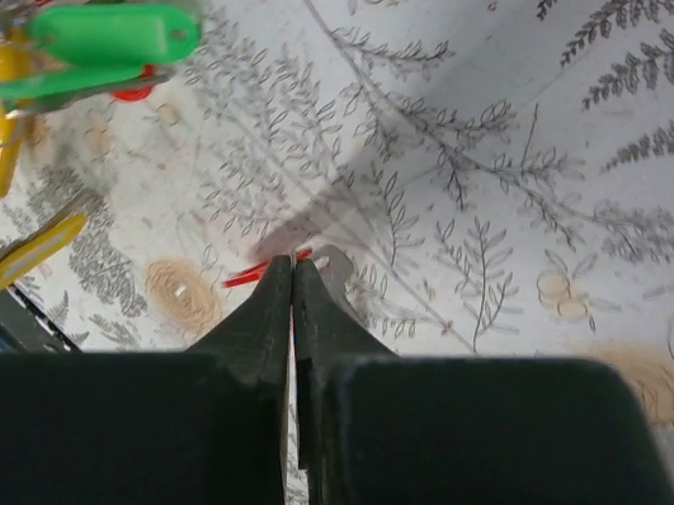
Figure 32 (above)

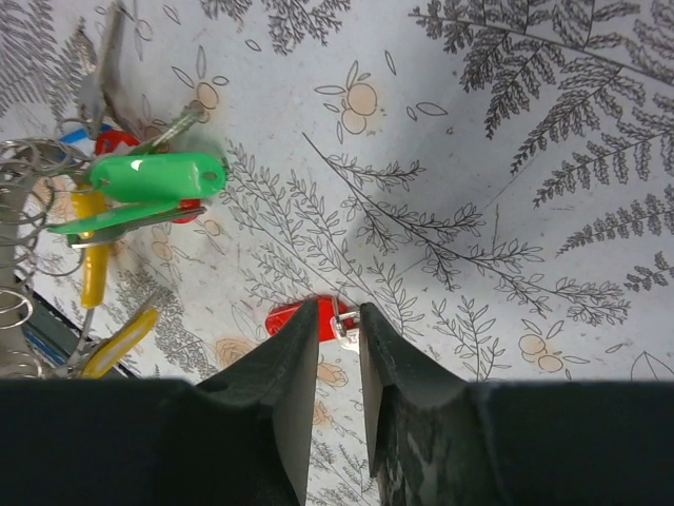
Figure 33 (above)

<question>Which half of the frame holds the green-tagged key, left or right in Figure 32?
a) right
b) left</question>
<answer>b)</answer>
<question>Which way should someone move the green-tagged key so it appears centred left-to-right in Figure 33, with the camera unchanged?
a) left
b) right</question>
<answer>b)</answer>
